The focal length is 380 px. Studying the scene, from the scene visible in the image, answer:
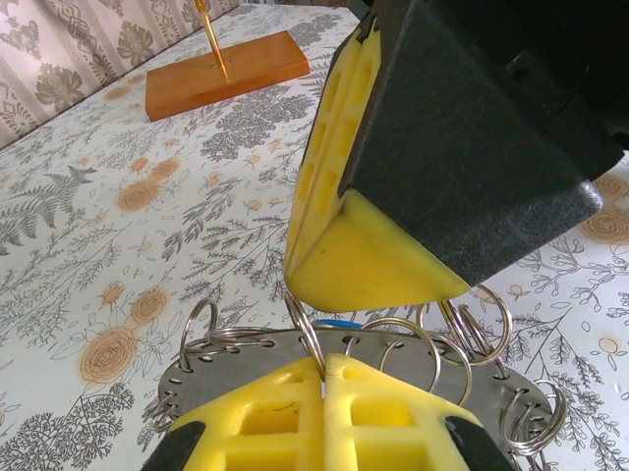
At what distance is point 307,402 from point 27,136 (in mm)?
610

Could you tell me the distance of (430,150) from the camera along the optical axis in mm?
68

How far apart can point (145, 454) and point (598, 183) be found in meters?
0.362

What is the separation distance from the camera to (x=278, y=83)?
0.489 metres

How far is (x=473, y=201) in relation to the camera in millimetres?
72

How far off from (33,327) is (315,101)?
347 millimetres

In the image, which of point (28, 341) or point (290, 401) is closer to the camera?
point (290, 401)

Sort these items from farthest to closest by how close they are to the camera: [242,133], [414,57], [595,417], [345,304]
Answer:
[242,133] > [595,417] > [345,304] > [414,57]

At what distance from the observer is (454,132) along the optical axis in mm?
67

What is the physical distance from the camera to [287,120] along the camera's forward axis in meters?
0.427

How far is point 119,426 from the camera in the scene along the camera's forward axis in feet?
0.751

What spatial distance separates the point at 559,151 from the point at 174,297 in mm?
271

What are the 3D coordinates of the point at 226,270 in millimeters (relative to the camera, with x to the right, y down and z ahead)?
(-71, 27, 297)

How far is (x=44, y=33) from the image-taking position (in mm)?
509

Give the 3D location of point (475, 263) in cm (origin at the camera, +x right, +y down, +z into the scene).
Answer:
(3.2, 0.6, 7.7)

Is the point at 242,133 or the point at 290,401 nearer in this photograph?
the point at 290,401

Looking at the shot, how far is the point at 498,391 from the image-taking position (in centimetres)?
14.2
